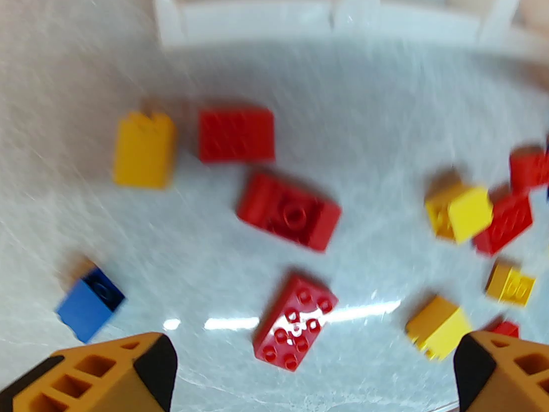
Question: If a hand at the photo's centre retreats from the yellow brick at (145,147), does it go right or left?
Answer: right

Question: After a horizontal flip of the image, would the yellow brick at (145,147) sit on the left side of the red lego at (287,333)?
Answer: no

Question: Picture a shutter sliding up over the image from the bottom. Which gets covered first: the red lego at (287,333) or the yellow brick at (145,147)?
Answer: the red lego

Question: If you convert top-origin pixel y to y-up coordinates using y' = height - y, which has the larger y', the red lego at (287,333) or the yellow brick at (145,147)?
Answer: the yellow brick

